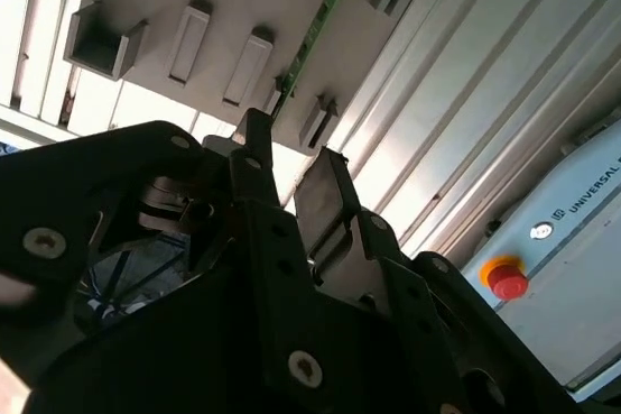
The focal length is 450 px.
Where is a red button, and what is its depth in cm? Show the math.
Location: (507, 281)
Opposite edges: (499, 265), (515, 298)
Apparent size = √((515 - 499)² + (298 - 265)²) = 37 px
Real size ≈ 2.9 cm
Depth = focal length · real size / apparent size = 450 · 2.9 / 37 = 35.3 cm
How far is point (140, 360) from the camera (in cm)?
6.3
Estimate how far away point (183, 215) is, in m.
0.111
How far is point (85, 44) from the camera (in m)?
0.304
